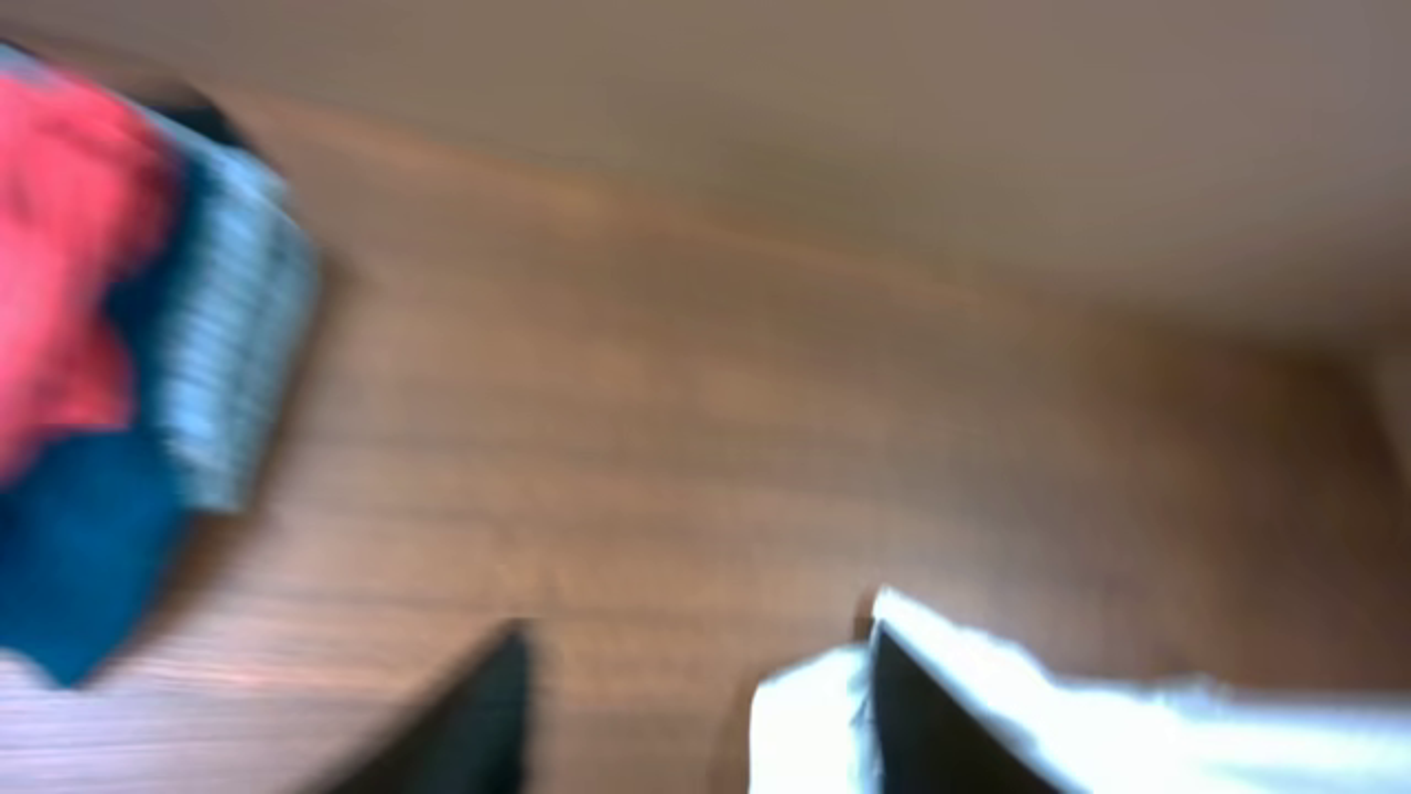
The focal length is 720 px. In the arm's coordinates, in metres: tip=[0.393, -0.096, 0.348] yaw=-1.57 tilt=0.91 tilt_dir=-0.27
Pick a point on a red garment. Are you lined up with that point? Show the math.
Red garment: pixel (84, 166)
Spot straight below the gripper: (500, 693)
Gap right in the picture ≈ -0.208 m
Gap up in the picture ≈ 0.205 m
Picture right, in the arm's axes = (cos(yaw), sin(yaw)) = (cos(-1.57), sin(-1.57)) = (0.001, -1.000)
Picture up, in the arm's axes = (-sin(yaw), cos(yaw)) = (1.000, 0.001)
Move = gap right × picture right + gap up × picture up = -0.208 × (0.001, -1.000) + 0.205 × (1.000, 0.001) = (0.205, 0.208) m
Goal = tip + move = (0.393, -0.096) + (0.205, 0.208) = (0.598, 0.112) m
Length of the move = √(0.205² + 0.208²) = 0.292 m
Lined up (within 0.02 m)? 0.292 ≥ 0.02, so no
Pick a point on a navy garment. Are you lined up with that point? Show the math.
Navy garment: pixel (95, 519)
Spot straight below the gripper: (500, 693)
Gap right in the picture ≈ -0.192 m
Gap up in the picture ≈ 0.069 m
Picture right, in the arm's axes = (cos(yaw), sin(yaw)) = (cos(-1.57), sin(-1.57)) = (0.001, -1.000)
Picture up, in the arm's axes = (-sin(yaw), cos(yaw)) = (1.000, 0.001)
Move = gap right × picture right + gap up × picture up = -0.192 × (0.001, -1.000) + 0.069 × (1.000, 0.001) = (0.069, 0.192) m
Goal = tip + move = (0.393, -0.096) + (0.069, 0.192) = (0.462, 0.096) m
Length of the move = √(0.069² + 0.192²) = 0.204 m
Lined up (within 0.02 m)? 0.204 ≥ 0.02, so no
